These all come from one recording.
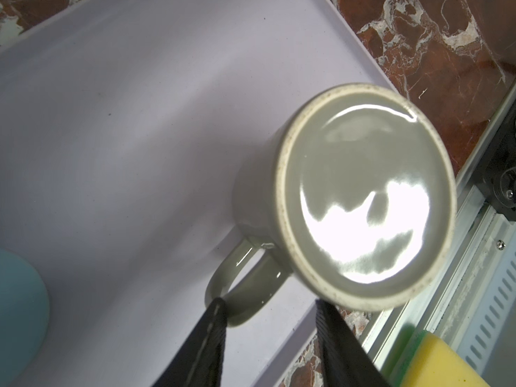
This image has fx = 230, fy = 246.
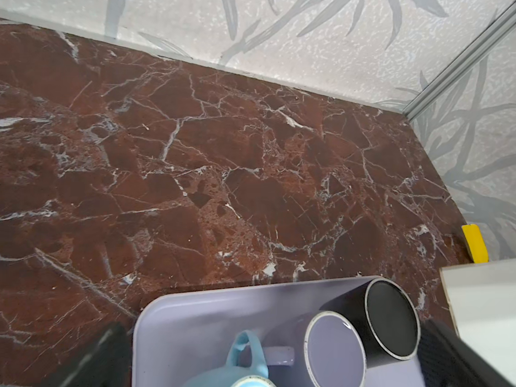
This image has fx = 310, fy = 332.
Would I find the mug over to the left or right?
right
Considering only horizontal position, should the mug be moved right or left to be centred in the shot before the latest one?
left
